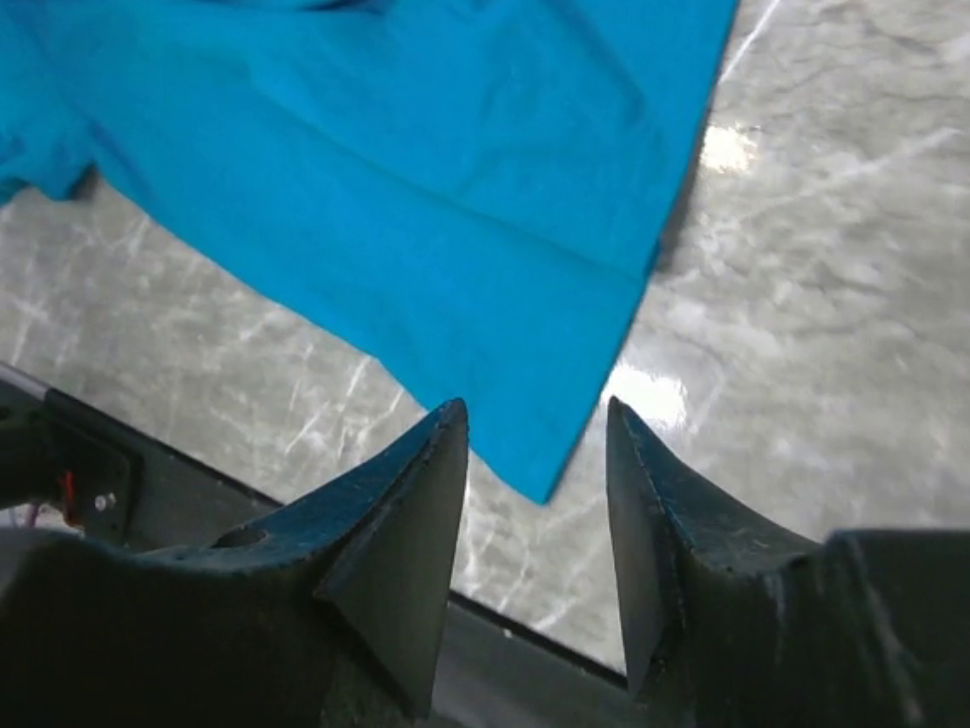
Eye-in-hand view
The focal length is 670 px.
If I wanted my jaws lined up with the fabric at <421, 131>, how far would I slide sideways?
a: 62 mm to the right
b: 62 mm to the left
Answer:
b
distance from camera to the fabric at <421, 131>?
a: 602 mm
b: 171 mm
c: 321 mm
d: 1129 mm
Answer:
c
